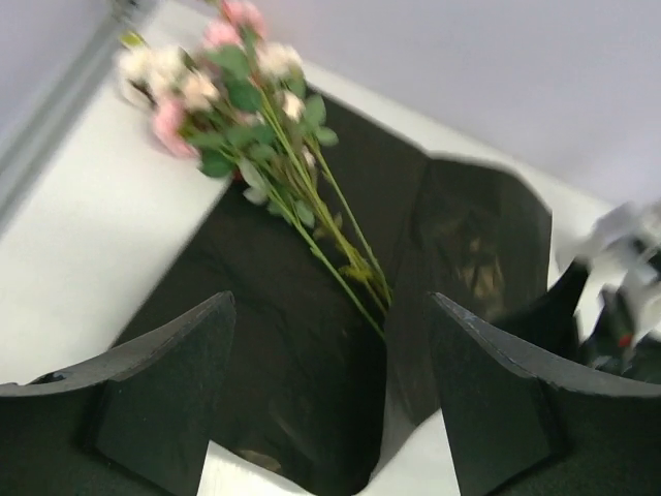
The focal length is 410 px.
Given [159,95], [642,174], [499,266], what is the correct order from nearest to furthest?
[159,95]
[499,266]
[642,174]

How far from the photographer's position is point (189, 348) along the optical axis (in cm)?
10.4

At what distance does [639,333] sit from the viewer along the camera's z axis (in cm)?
24.0

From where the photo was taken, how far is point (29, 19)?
44.2cm

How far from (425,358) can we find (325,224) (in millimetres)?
215

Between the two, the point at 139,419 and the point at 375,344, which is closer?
the point at 139,419

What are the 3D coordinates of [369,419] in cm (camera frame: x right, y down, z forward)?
(4.2, 18.7, 45.9)

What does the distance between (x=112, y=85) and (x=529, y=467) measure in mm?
613

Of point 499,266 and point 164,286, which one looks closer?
point 164,286

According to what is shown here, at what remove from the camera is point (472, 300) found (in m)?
0.60

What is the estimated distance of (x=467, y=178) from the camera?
2.310ft

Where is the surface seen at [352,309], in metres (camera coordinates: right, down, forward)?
(0.025, 0.069, 0.512)

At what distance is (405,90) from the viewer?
2.370ft

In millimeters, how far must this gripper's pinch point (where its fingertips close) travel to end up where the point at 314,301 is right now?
352

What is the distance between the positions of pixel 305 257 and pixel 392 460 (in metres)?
0.26

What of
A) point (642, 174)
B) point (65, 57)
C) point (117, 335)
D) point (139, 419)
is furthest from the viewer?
point (642, 174)

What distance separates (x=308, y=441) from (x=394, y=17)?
0.60 meters

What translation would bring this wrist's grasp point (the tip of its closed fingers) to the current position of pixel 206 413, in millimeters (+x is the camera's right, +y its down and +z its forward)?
(-35, 30, -31)

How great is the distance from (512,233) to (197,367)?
2.217ft

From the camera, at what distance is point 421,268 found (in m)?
0.59

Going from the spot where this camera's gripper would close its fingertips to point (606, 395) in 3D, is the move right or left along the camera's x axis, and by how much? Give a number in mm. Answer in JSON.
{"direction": "right", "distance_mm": 39}

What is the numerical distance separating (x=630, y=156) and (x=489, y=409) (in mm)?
898

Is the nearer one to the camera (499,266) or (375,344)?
(375,344)

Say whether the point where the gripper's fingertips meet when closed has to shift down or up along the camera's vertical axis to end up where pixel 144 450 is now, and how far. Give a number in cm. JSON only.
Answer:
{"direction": "down", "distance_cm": 2.2}

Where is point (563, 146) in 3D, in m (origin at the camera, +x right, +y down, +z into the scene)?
(0.446, -0.209, 0.776)

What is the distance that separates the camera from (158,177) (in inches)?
19.28

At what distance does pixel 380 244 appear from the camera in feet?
1.90
